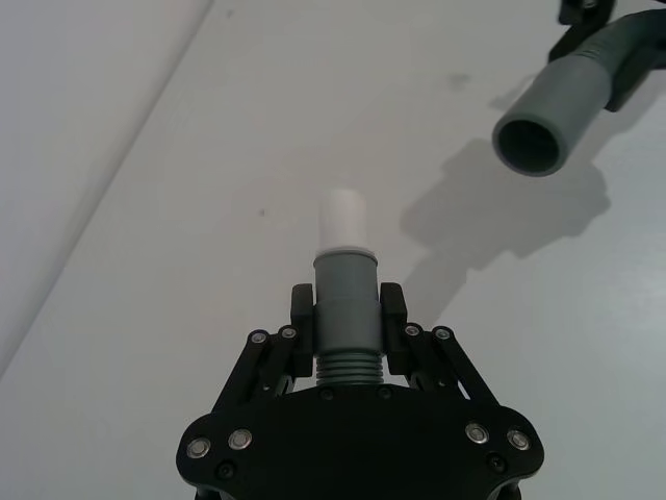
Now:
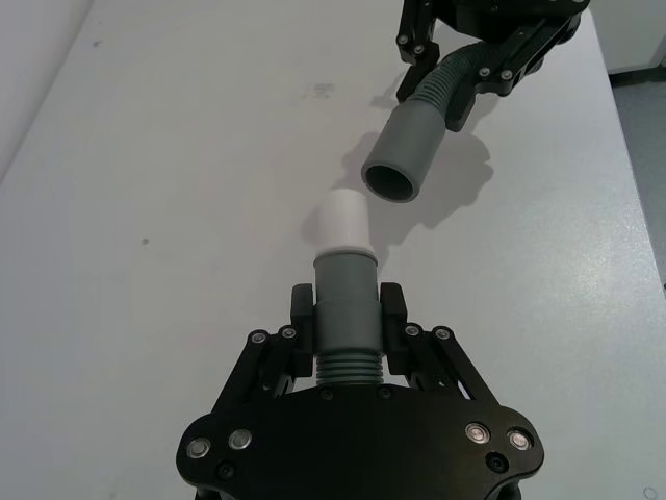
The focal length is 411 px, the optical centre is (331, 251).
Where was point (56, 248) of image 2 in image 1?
[198, 206]
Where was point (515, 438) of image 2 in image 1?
on the gripper
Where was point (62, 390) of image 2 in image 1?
[197, 343]
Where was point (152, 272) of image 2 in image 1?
[286, 244]
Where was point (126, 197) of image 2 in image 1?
[264, 164]
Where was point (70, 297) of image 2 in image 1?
[207, 255]
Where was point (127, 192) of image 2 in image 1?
[266, 159]
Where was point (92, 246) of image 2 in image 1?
[230, 208]
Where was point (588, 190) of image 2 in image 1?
out of view
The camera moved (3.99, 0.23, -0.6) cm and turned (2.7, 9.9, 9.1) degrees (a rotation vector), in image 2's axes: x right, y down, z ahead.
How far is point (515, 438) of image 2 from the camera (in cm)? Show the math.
Same point in image 1: it moves with the camera, so can't triangulate
Depth ≈ 9.3 cm
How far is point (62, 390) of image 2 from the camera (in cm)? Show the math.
Same point in image 1: (197, 343)
Lens distortion: small
Corrected for the turn = (197, 343) rotated by (-2.7, -9.9, -9.1) degrees = (131, 399)
Shift in x = 131 − 62 = 69 px
Pixels from centre = 131 − 331 = -200 px
Depth = (focal length × move right − pixels from centre × move ahead) ÷ shift = (411 × 3.99 − (-200) × (-0.6)) ÷ 69 = (1639.89 − 120) ÷ 69 = 1519.89 ÷ 69 = 22.0 cm
